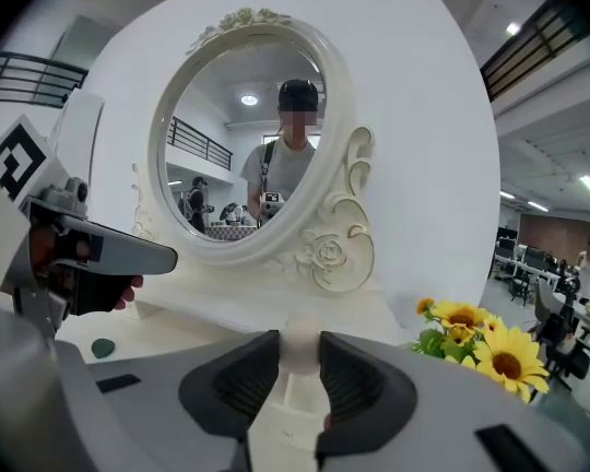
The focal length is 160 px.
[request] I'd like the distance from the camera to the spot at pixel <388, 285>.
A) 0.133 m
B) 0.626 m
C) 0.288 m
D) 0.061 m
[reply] C) 0.288 m
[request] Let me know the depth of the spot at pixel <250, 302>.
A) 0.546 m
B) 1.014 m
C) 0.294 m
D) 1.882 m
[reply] C) 0.294 m
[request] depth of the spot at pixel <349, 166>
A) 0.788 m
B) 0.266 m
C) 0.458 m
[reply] B) 0.266 m
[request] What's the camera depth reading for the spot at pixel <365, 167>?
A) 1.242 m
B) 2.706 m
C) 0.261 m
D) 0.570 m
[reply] C) 0.261 m
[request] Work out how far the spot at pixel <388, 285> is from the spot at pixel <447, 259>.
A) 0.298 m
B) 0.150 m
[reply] B) 0.150 m
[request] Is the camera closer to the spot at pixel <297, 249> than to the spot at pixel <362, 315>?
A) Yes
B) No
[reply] B) No
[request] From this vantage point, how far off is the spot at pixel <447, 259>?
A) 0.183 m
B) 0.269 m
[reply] B) 0.269 m
